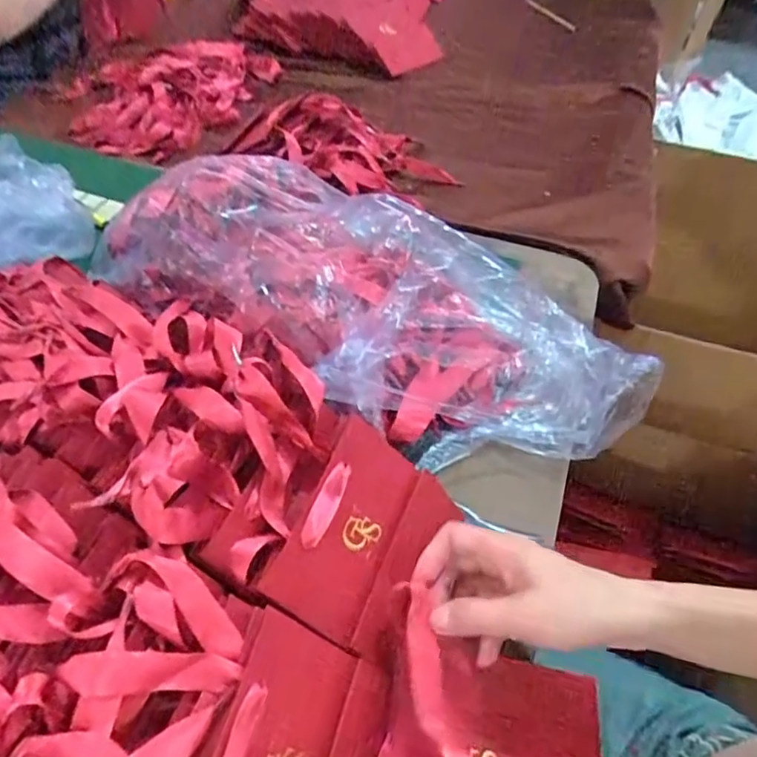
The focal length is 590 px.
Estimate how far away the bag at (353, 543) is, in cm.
41.2
